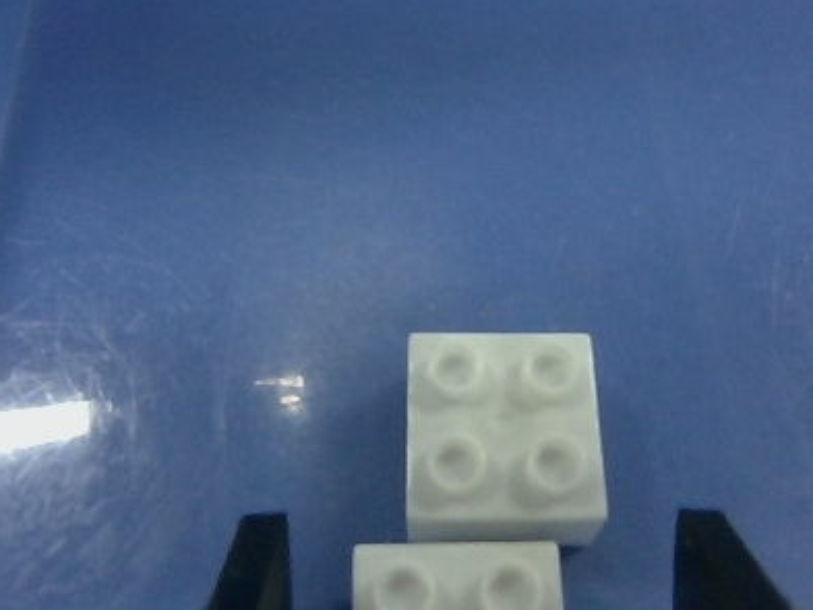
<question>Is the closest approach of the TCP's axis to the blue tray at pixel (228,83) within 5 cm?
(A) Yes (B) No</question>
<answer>B</answer>
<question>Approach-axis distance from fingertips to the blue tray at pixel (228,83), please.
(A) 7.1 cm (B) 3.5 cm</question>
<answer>A</answer>
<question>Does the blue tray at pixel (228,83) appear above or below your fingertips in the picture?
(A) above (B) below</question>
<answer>A</answer>
